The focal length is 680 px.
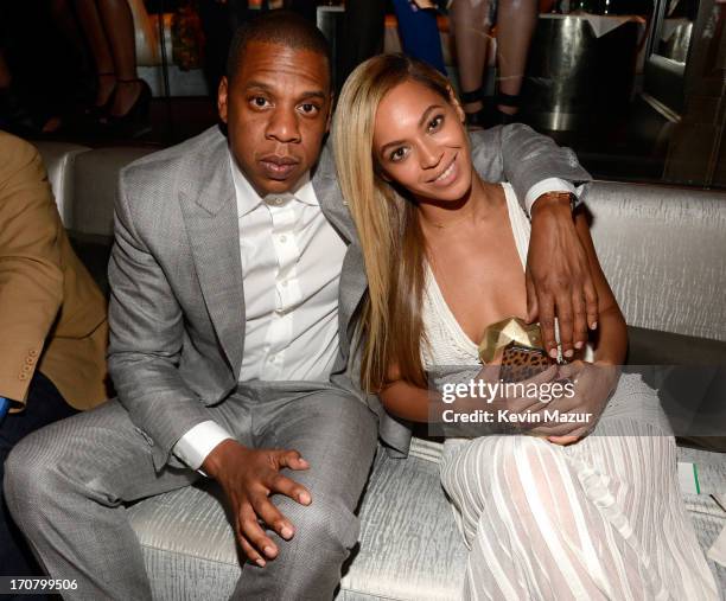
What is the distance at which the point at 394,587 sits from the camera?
130 centimetres

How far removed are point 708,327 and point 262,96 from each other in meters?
1.26

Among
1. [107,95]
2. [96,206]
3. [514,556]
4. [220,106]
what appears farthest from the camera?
[107,95]

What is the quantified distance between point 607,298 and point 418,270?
1.39 ft

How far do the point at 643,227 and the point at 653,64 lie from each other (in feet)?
3.35

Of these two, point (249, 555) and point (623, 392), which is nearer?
point (249, 555)

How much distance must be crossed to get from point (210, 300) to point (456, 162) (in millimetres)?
587

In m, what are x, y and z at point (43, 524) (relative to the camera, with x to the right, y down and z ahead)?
(-0.60, 0.42, 1.28)

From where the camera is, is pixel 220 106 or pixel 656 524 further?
pixel 220 106

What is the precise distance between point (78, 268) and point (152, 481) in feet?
2.23

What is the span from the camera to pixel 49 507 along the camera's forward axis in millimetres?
1280

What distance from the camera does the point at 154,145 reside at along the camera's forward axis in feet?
7.96

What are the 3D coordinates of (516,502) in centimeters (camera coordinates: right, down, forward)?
(26, 34, 116)

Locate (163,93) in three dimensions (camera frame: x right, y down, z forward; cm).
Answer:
(-93, -96, 317)

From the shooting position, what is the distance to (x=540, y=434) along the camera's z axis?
1.34 m

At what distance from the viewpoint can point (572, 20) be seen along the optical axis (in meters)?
2.53

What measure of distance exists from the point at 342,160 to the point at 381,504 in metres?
0.75

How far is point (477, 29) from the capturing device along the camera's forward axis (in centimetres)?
261

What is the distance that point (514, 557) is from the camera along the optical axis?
117cm

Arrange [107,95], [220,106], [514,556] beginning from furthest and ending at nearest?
[107,95], [220,106], [514,556]

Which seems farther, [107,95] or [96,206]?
[107,95]

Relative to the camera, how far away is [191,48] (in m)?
3.12

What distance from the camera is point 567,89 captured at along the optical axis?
2668 millimetres
